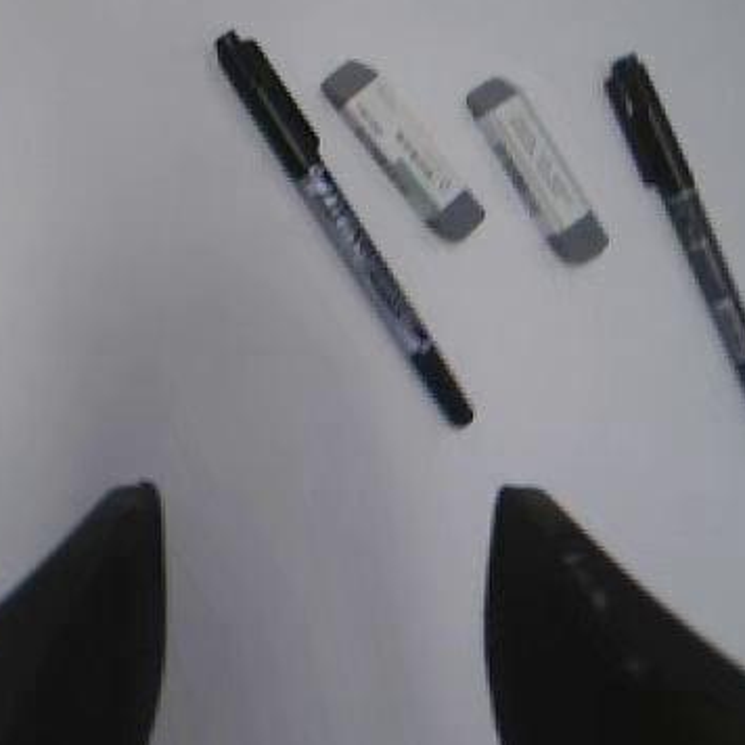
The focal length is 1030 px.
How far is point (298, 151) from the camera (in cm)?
31.1
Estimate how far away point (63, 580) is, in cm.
9.4
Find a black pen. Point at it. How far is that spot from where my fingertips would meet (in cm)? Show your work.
Where the fingertips would meet: at (323, 557), depth ~ 12.0 cm
Black pen: at (258, 86), depth ~ 30.9 cm
Forward = object depth - fingertip depth = 30.9 - 12.0 = 18.9 cm
Right of the fingertips ~ -1.6 cm
Down from the fingertips ~ -9.2 cm
Straight-line distance = sqrt(forward**2 + right**2 + down**2) = sqrt(18.9**2 + (-1.6)**2 + (-9.2)**2) = 21.1 cm
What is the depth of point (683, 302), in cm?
35.2
